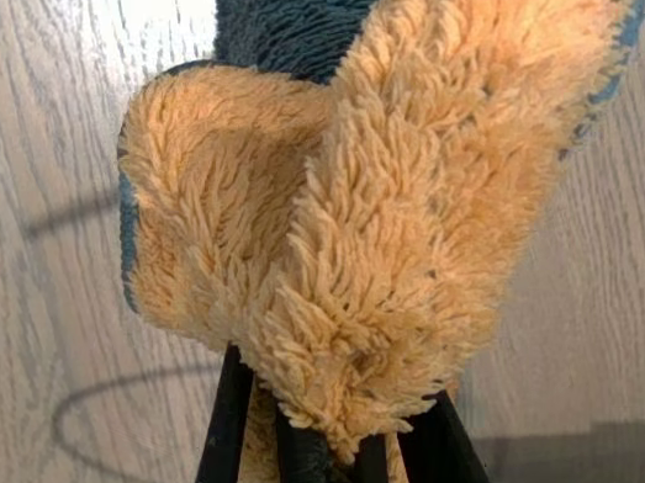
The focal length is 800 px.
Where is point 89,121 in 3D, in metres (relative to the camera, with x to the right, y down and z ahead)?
(-0.138, -0.070, 0.475)

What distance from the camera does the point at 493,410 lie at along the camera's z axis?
558 millimetres

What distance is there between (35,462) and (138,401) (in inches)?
3.66

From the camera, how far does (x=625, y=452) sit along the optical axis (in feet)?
1.889

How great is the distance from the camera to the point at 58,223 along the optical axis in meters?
0.494

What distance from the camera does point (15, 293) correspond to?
1.660ft

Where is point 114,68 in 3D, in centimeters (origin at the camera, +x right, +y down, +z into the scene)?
(-12.0, -9.9, 46.8)

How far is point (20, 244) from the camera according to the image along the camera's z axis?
19.53 inches

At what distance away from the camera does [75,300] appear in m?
0.511

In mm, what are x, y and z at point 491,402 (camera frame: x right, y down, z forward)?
(114, 110, 555)

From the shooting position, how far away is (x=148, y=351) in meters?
0.524

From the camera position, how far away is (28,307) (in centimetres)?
51.0

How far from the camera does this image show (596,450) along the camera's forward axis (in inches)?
22.59
